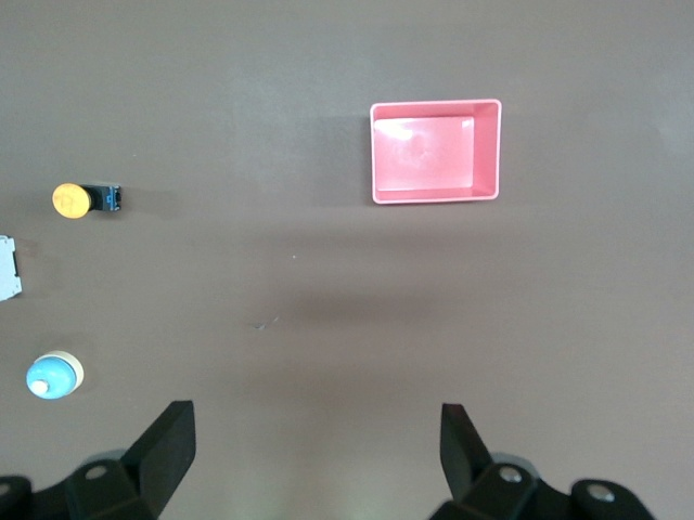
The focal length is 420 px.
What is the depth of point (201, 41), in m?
0.498
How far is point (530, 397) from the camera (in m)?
0.613
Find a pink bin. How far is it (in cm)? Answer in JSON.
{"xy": [435, 148], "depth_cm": 53.1}
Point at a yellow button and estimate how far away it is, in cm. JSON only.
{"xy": [71, 197], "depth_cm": 45.9}
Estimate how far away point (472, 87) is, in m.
0.517
